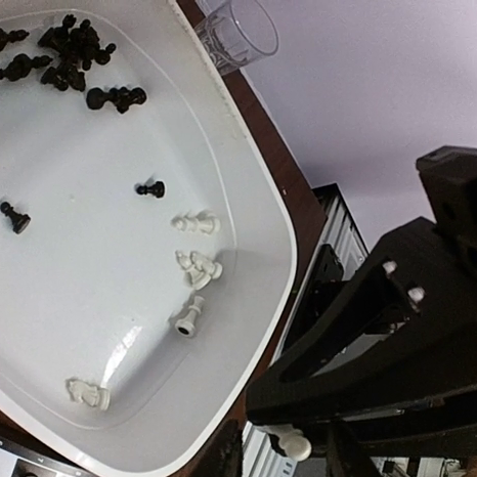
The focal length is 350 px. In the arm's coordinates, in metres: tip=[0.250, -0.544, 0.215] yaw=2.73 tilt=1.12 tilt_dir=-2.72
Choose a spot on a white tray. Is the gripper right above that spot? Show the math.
White tray: at (74, 297)
Going straight down, the gripper lands at: (281, 434)
Offset right in the picture ≈ 0.004 m
Offset up in the picture ≈ 0.059 m
Picture right, in the arm's axes = (cos(yaw), sin(yaw)) = (cos(2.73), sin(2.73)) = (-0.916, 0.400)
Picture up, in the arm's axes = (-sin(yaw), cos(yaw)) = (-0.400, -0.916)
Move = offset right * picture right + offset up * picture up = 0.004 * (-0.916, 0.400) + 0.059 * (-0.400, -0.916) = (-0.027, -0.052) m
Goal = tip + move = (0.250, -0.544) + (-0.027, -0.052) = (0.223, -0.596) m
Length of the move = sqrt((-0.027)^2 + (-0.052)^2) = 0.059 m
Lined up (within 0.02 m)? 0.059 >= 0.02, so no
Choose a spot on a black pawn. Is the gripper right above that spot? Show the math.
Black pawn: at (19, 220)
Going straight down, the gripper lands at: (281, 434)
Offset right in the picture ≈ -0.053 m
Offset up in the picture ≈ 0.100 m
Picture right, in the arm's axes = (cos(yaw), sin(yaw)) = (cos(2.73), sin(2.73)) = (-0.916, 0.400)
Picture up, in the arm's axes = (-sin(yaw), cos(yaw)) = (-0.400, -0.916)
Move = offset right * picture right + offset up * picture up = -0.053 * (-0.916, 0.400) + 0.100 * (-0.400, -0.916) = (0.009, -0.113) m
Goal = tip + move = (0.250, -0.544) + (0.009, -0.113) = (0.259, -0.657) m
Length of the move = sqrt(0.009^2 + (-0.113)^2) = 0.113 m
Lined up (within 0.02 m)? 0.113 >= 0.02, so no
